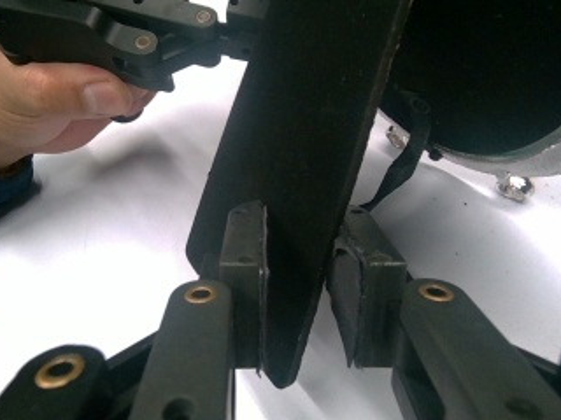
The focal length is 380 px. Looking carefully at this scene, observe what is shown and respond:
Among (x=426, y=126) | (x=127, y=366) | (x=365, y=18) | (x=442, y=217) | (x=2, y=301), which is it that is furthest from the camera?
(x=2, y=301)

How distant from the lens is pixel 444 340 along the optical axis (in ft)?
0.19

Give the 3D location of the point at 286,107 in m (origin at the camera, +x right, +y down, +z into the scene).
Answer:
(0.001, -0.026, 0.099)

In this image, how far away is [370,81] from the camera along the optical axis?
7.9cm

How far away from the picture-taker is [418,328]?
6.3 cm

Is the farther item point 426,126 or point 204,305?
point 426,126

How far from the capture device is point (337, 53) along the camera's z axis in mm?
86

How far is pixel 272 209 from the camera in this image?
9.9cm

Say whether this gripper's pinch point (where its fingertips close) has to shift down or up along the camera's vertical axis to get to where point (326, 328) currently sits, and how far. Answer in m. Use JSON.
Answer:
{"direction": "down", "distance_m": 0.038}

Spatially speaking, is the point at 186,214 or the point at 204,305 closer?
the point at 204,305

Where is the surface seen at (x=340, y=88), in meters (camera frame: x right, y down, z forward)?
(0.013, -0.027, 0.085)

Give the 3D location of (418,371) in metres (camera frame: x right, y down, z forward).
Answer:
(0.024, 0.028, 0.067)

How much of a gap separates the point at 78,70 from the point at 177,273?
0.317 ft

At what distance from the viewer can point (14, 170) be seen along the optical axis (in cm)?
22.9

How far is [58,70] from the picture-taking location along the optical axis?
0.497ft

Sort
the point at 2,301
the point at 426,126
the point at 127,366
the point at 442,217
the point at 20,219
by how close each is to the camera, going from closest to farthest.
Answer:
the point at 127,366 → the point at 426,126 → the point at 442,217 → the point at 2,301 → the point at 20,219

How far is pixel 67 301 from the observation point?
0.18 m

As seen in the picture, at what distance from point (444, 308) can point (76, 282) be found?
181mm

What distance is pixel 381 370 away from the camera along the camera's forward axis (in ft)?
0.42

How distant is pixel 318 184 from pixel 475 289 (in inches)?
3.37

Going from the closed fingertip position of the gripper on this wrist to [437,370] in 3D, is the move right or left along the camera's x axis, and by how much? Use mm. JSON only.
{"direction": "right", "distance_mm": 19}

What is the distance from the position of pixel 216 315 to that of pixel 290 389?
8.3 cm

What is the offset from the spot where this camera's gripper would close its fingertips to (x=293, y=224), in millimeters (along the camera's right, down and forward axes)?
(-1, -3, -20)

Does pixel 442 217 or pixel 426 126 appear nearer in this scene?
pixel 426 126

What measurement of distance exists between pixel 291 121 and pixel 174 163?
0.15 meters

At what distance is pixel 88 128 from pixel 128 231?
0.07 m

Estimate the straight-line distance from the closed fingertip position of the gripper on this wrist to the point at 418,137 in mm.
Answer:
61
